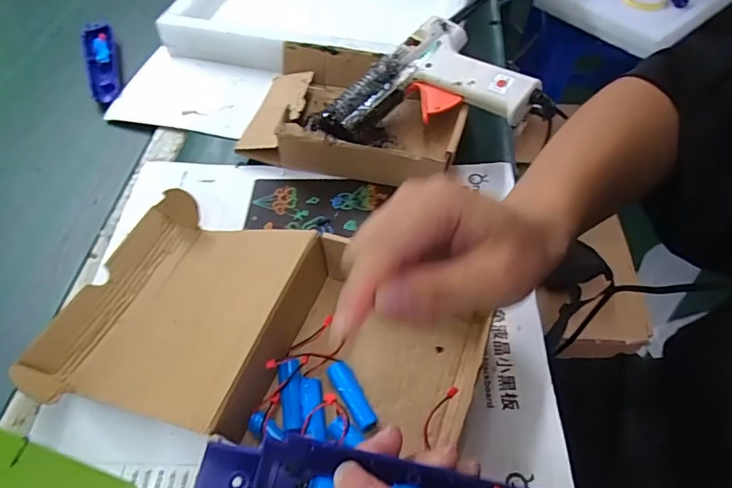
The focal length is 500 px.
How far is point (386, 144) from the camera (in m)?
0.495
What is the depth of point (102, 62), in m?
0.605
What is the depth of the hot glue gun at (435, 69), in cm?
48.3
